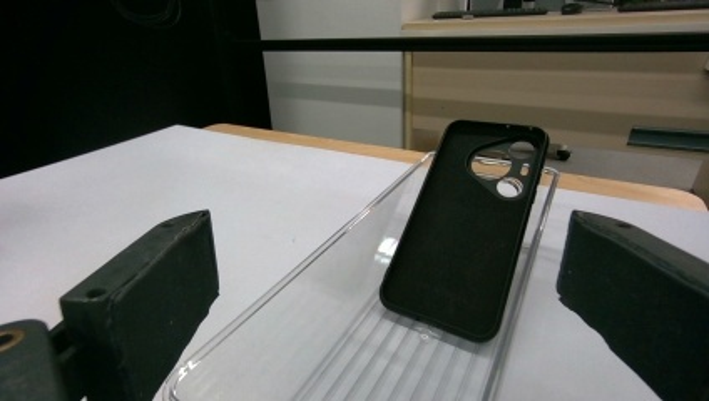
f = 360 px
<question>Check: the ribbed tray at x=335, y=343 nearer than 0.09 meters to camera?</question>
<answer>no</answer>
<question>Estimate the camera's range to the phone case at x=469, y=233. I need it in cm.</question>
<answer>approx. 25.1 centimeters</answer>
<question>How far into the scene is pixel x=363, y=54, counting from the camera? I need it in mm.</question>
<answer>approx. 1519 millimeters</answer>
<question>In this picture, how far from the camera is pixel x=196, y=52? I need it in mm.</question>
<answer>approx. 1413 millimeters</answer>
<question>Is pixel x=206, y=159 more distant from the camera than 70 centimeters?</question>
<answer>no</answer>
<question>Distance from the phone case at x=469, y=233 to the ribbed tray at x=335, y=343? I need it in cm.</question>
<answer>approx. 11.6 centimeters</answer>
